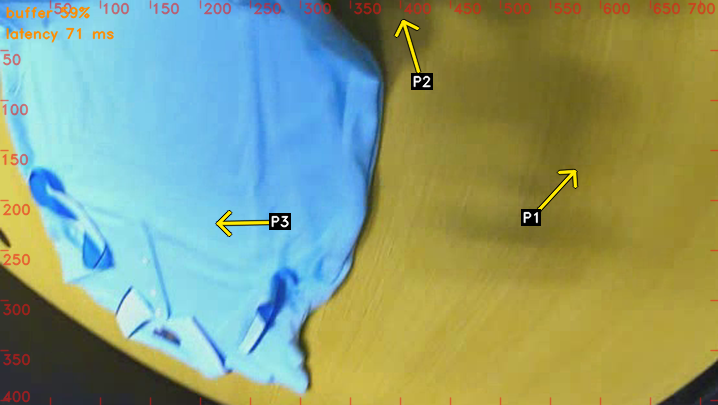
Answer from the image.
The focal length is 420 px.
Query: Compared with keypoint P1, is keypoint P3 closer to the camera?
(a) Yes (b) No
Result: b
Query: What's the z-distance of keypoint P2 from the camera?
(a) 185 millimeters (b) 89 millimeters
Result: a
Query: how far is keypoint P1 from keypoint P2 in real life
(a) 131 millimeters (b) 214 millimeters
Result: a
